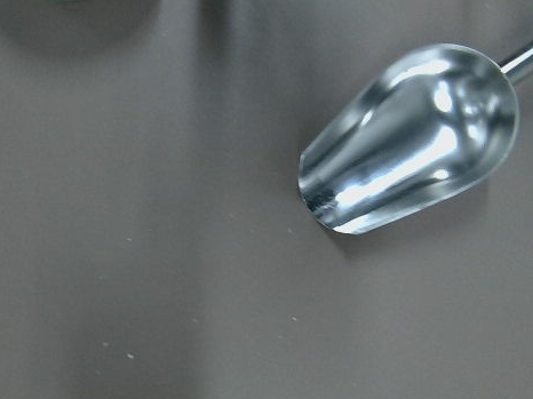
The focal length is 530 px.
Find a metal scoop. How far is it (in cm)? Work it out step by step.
Pixel: (407, 140)
Edges: (433, 46), (488, 176)
Span in pixels = sqrt((488 - 433)^2 + (176 - 46)^2) = 141 px
Actual span ≈ 9.4 cm
Distance = focal length * actual span / span in pixels = 530 * 9.4 / 141 = 35.3 cm
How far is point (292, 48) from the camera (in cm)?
39.0
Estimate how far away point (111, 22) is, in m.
0.394
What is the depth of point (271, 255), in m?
0.377
